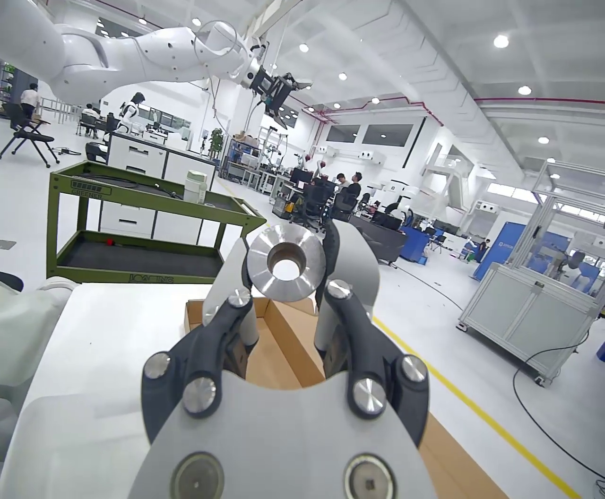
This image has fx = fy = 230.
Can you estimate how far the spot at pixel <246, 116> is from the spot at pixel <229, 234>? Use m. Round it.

4.7 metres

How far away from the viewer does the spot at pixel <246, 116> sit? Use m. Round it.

6.1 metres

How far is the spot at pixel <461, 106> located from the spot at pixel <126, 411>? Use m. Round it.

6.1 metres

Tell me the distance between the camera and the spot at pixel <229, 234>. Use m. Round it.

2.8 metres

